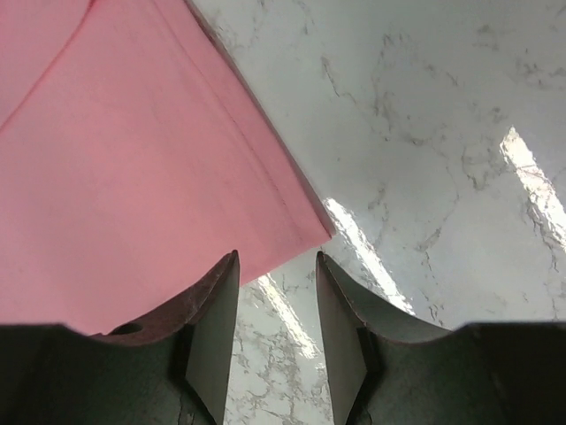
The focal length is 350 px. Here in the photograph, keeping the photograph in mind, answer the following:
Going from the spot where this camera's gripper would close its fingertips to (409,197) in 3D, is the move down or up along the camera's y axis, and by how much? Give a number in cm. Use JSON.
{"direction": "up", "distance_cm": 2.9}

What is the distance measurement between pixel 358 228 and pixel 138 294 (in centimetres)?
20.9

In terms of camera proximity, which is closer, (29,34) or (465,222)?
(465,222)

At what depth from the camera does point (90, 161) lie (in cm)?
28.0

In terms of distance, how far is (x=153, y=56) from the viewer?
0.221 m

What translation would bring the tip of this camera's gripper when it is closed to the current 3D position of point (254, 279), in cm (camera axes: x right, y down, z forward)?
(-1.6, 2.4, 8.6)

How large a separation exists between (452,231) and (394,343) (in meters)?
0.137

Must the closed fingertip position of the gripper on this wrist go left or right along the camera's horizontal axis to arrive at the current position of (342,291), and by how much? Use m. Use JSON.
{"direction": "right", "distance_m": 0.019}

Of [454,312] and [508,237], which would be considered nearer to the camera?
[508,237]

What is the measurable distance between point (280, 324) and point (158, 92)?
175mm

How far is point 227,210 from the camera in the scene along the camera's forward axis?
22.8cm

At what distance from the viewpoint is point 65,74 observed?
10.46 inches

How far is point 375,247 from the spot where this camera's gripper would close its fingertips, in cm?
6.6

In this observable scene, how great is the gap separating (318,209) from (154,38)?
15.0cm

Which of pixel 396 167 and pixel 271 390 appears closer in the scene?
pixel 396 167

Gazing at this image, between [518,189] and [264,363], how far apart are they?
19.6 centimetres

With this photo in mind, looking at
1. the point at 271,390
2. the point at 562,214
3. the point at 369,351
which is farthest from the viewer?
the point at 271,390

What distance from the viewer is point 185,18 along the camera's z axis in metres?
0.203

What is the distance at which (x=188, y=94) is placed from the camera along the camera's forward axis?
0.712 ft

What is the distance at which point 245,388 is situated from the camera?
10.66 inches

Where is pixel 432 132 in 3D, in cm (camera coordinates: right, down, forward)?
(7.0, -3.8, 16.0)

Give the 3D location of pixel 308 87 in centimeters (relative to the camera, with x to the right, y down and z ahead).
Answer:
(1.4, -6.6, 18.1)

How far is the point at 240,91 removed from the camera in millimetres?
200

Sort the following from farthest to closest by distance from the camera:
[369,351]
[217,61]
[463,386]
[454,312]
1. [217,61]
2. [454,312]
3. [369,351]
4. [463,386]

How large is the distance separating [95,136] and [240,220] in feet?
0.465

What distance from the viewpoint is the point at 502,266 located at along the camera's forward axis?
16.2 centimetres

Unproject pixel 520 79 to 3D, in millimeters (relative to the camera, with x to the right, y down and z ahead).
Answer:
(98, -55, 140)
